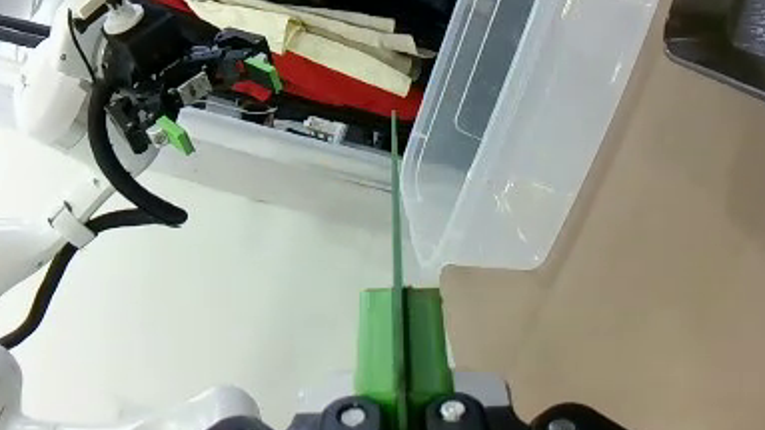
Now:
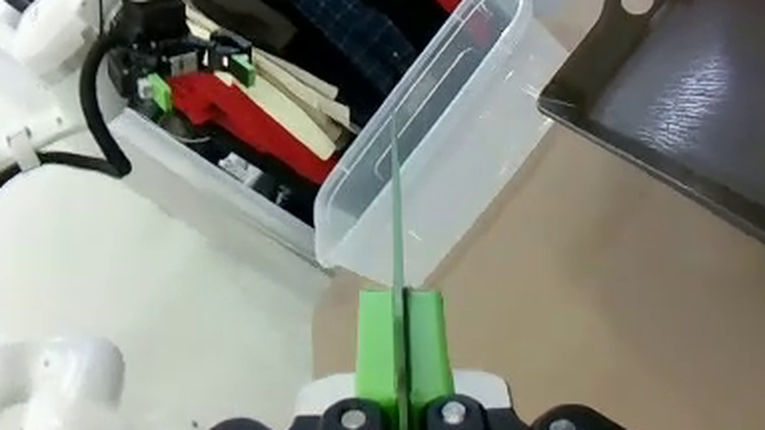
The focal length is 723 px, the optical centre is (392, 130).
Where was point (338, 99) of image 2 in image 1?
[397, 29]
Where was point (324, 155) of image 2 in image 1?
[401, 91]
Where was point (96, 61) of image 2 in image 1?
[100, 116]
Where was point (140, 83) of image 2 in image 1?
[150, 132]
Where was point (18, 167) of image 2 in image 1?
[72, 245]
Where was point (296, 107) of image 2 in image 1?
[357, 51]
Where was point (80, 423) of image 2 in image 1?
out of view
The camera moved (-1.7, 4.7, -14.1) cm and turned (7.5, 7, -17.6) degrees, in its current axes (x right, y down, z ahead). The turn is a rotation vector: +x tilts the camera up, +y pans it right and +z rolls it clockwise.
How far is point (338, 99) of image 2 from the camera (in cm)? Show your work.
Same point in image 1: (397, 29)
Lens distortion: small
Corrected for the turn = (397, 29) rotated by (-7.5, -7, 17.6) degrees = (326, 115)
Shift in y = 115 - 99 = 16 px
Pixels from centre = 115 - 130 = -15 px
Depth = (focal length * move down - pixels from centre * move ahead) / shift = (723 * 4.7 - (-15) * (-14.1)) / 16 = (3398.1 - 211.5) / 16 = 3186.6 / 16 = 199.2 cm
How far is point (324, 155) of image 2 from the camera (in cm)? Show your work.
Same point in image 1: (401, 91)
Lens distortion: small
Corrected for the turn = (401, 91) rotated by (-7.5, -7, 17.6) degrees = (311, 175)
Shift in y = 175 - 155 = 20 px
Pixels from centre = 175 - 130 = 45 px
Depth = (focal length * move down - pixels from centre * move ahead) / shift = (723 * 4.7 - 45 * (-14.1)) / 20 = (3398.1 - (-634.5)) / 20 = 4032.6 / 20 = 201.6 cm
